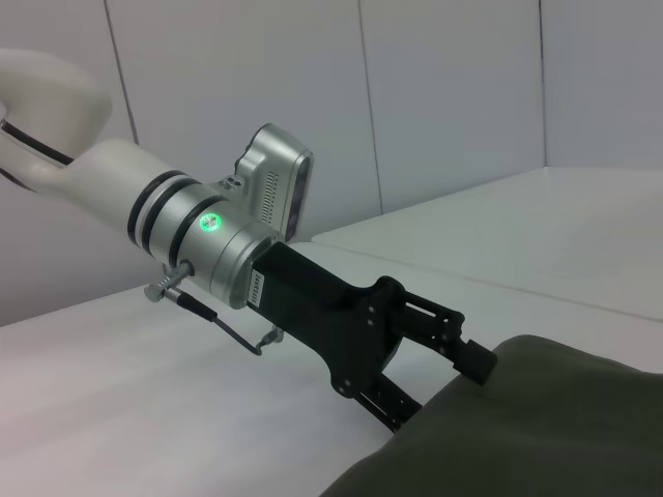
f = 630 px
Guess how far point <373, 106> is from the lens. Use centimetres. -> About 107.1 centimeters
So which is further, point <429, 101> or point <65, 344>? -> Point <429, 101>
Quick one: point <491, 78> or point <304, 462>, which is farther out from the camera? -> Point <491, 78>
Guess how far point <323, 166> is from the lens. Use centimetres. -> About 104.3 centimeters
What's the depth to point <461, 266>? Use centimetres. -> About 75.0 centimeters
